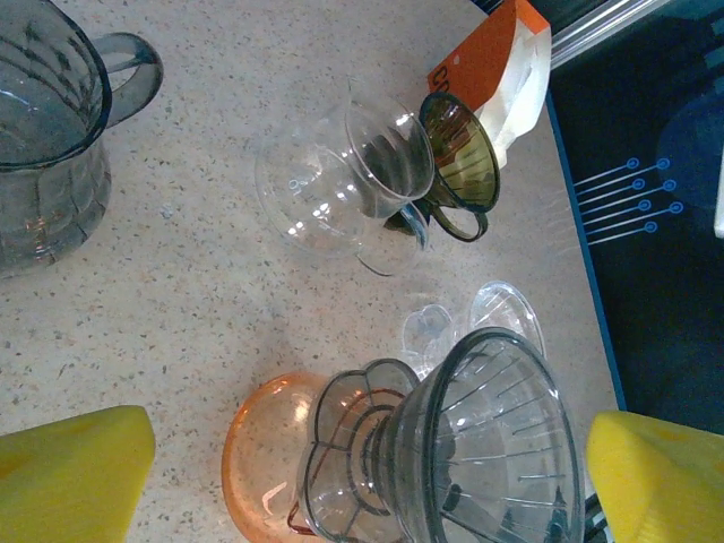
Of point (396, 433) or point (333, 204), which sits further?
point (333, 204)

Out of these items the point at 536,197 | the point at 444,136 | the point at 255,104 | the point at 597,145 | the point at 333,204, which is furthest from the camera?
the point at 597,145

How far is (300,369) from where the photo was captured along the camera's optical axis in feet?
0.99

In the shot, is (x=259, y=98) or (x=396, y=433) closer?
(x=396, y=433)

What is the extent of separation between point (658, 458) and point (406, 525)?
10.6 cm

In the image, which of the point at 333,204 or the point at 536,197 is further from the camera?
the point at 536,197

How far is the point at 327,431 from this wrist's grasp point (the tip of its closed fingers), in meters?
0.11

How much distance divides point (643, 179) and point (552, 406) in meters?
0.66

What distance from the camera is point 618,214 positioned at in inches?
28.54

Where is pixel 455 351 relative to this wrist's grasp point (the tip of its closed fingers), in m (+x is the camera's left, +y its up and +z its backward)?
(-0.033, 0.005, -0.067)

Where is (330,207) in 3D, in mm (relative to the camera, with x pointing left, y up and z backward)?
(20, 42, -290)

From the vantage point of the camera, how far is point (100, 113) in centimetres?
16.3

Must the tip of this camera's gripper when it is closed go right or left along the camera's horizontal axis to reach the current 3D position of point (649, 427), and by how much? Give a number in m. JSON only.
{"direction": "right", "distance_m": 0.051}

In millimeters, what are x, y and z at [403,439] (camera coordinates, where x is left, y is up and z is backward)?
(-15, -60, -157)

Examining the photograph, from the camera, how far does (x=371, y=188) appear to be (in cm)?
26.5

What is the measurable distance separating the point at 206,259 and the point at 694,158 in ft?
2.37

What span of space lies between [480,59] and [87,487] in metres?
0.48

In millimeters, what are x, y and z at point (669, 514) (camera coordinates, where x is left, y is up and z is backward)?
(-49, -39, -69)

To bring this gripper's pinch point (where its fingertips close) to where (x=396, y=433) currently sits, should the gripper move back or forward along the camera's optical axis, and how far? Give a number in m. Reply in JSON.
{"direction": "forward", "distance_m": 0.074}

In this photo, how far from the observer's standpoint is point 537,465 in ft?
0.65

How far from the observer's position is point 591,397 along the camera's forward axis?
0.60m

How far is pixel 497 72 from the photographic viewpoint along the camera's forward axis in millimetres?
424

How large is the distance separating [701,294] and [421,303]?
1.620 feet

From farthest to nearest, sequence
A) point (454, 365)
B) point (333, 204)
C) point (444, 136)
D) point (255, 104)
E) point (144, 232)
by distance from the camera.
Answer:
1. point (444, 136)
2. point (255, 104)
3. point (333, 204)
4. point (144, 232)
5. point (454, 365)

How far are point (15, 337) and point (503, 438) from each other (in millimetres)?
233

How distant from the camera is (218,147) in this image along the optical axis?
0.996ft

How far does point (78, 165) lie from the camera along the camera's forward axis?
0.18 m
